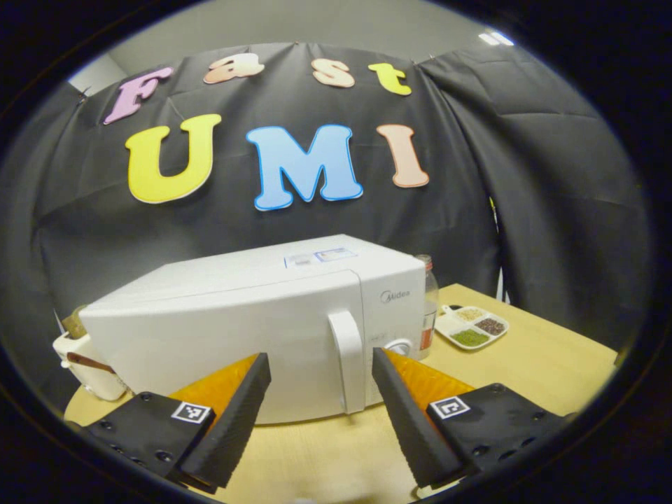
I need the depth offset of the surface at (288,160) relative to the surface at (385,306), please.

17.0 inches.

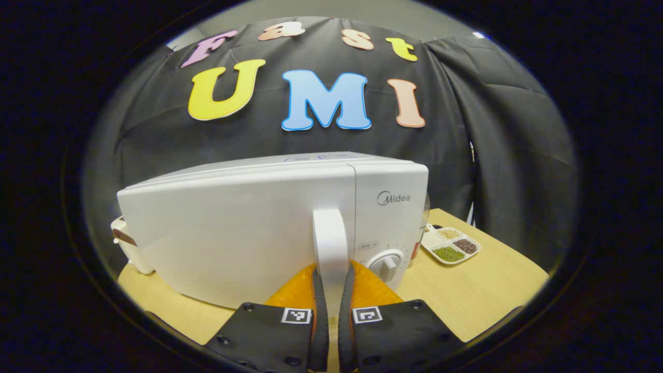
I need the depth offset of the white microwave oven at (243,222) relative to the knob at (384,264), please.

-0.9 inches.

